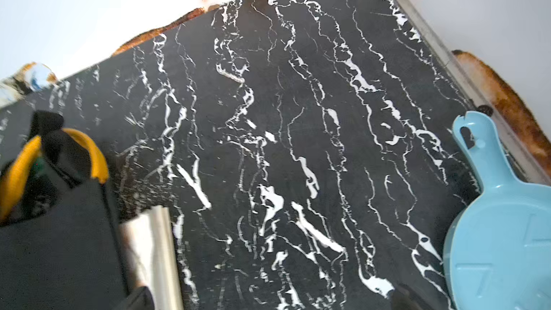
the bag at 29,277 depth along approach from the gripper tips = 14.1 centimetres
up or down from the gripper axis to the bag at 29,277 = down
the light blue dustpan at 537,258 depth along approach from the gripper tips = 9.8 centimetres
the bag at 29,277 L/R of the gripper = left
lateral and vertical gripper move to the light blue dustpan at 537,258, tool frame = right: 23.8 centimetres, down: 8.4 centimetres
